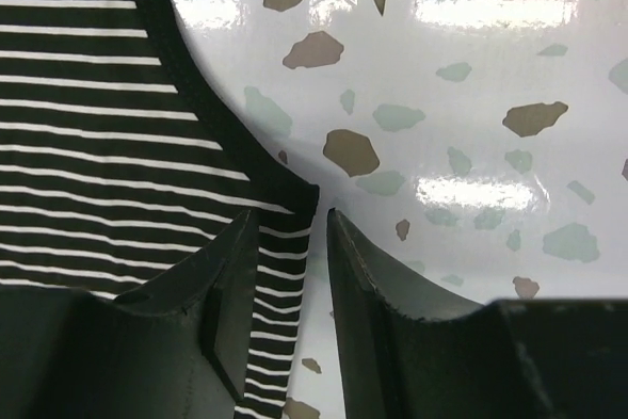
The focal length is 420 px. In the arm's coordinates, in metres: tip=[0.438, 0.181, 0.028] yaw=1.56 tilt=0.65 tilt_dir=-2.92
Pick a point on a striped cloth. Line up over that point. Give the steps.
Striped cloth: at (89, 179)
Spot straight below the gripper: (296, 210)
Error right in the image ≈ -0.087 m
Error up in the image ≈ 0.008 m
Image right, in the arm's axes = (cos(yaw), sin(yaw)) = (cos(1.56), sin(1.56)) = (0.011, 1.000)
Image up, in the arm's axes = (-sin(yaw), cos(yaw)) = (-1.000, 0.011)
Move = error right × image right + error up × image up = -0.087 × (0.011, 1.000) + 0.008 × (-1.000, 0.011) = (-0.009, -0.087) m
Goal = tip + move = (0.438, 0.181) + (-0.009, -0.087) = (0.429, 0.094) m
Length of the move = √((-0.009)² + (-0.087)²) = 0.087 m
Lined up to begin with (within 0.02 m)? 0.087 ≥ 0.02, so no
